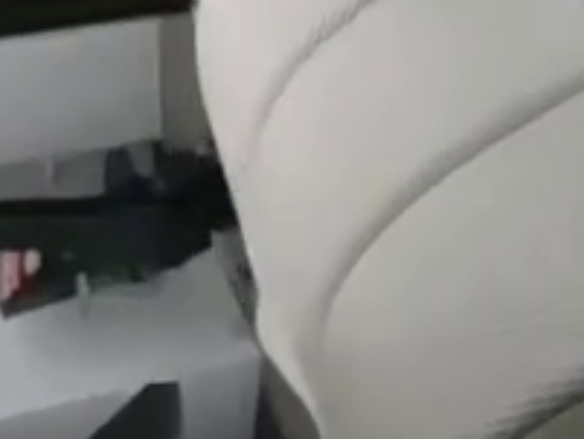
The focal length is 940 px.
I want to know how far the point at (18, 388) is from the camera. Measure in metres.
3.55
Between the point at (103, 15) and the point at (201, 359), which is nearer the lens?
point at (103, 15)
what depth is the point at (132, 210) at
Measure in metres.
0.83
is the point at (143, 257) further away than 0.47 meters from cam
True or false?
True.
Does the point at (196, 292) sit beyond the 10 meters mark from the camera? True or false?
False.
